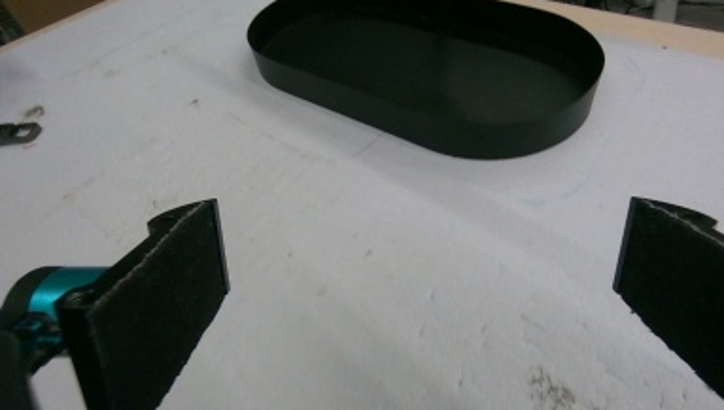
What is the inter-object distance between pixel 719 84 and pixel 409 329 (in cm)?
27.6

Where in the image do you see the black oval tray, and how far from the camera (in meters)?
(503,136), 0.239 meters

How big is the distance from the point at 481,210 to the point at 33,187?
0.313 meters

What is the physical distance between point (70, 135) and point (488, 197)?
0.334m

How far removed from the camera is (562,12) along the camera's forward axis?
0.397 metres

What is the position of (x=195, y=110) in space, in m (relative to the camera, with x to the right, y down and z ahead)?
(-0.136, -0.077, 0.338)

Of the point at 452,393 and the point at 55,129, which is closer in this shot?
the point at 452,393

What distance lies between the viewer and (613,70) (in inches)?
11.66

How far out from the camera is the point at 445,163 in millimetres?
259

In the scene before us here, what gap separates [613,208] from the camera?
219 millimetres

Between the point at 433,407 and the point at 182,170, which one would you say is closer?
the point at 433,407

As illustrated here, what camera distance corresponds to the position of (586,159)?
24.4 cm

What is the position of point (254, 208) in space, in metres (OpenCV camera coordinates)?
(-0.066, 0.002, 0.257)

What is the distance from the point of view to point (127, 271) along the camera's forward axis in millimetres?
65

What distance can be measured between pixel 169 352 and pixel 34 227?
0.271m

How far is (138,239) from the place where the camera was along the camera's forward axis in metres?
0.255

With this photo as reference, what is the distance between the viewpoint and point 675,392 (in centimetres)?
15.9

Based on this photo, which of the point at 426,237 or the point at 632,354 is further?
the point at 426,237
